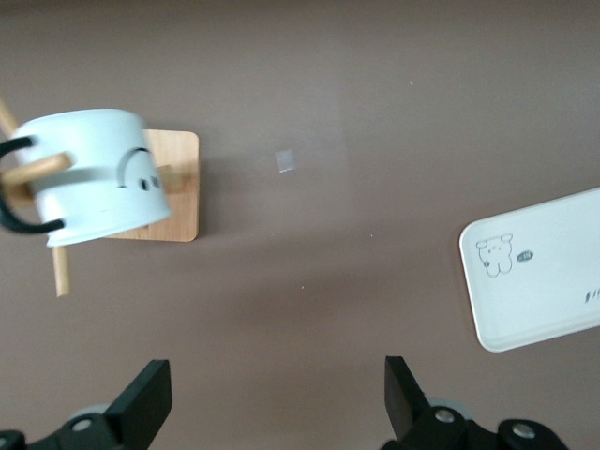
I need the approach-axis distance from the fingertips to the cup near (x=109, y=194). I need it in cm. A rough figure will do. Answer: 10
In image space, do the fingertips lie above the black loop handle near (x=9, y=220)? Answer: no
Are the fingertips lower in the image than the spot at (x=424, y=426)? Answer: no
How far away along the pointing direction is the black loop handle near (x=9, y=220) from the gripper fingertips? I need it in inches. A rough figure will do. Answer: 3
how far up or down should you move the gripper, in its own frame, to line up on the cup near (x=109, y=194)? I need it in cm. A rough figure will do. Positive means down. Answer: -8
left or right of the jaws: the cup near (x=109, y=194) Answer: left
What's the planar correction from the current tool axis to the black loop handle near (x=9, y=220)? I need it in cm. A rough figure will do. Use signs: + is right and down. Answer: [-18, -6]
